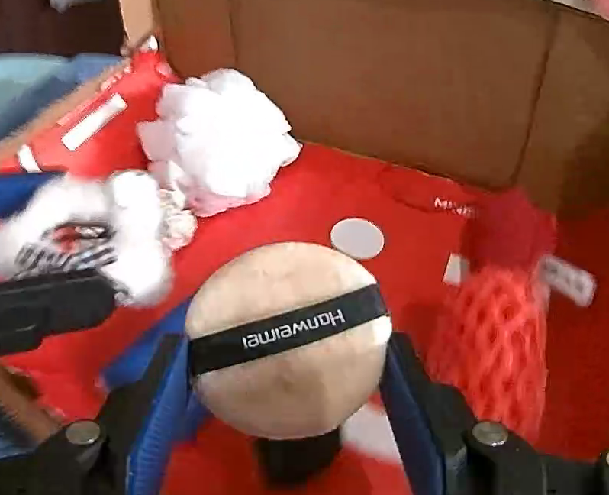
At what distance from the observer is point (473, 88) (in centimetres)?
25.6

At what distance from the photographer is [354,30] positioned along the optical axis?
0.865 ft

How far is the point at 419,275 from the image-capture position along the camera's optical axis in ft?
0.843

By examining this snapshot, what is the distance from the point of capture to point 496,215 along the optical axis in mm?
250

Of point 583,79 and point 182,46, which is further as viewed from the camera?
point 182,46

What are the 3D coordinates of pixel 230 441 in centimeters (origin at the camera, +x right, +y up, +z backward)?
(-3.2, -8.5, -19.0)

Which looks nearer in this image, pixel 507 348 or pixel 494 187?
pixel 507 348

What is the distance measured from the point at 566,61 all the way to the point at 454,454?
232 millimetres

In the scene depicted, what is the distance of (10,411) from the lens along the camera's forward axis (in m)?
0.155

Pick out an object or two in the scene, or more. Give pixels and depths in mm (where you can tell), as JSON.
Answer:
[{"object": "round beige powder puff", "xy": [286, 346], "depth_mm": 115}, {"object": "box", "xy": [404, 62], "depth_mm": 265}, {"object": "red net sponge", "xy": [492, 338]}, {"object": "scrunchie", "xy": [77, 237]}]

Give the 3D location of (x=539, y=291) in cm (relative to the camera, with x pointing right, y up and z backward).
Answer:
(9.5, -1.8, -17.2)

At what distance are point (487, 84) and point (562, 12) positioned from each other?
0.215ft

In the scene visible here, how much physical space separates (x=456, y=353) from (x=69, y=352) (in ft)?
0.613

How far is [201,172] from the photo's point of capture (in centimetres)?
25.5

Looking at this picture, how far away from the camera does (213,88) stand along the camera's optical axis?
269mm

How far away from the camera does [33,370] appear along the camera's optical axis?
20.0 centimetres

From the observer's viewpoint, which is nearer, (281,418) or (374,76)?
(281,418)

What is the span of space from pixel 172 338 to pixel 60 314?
0.029 m
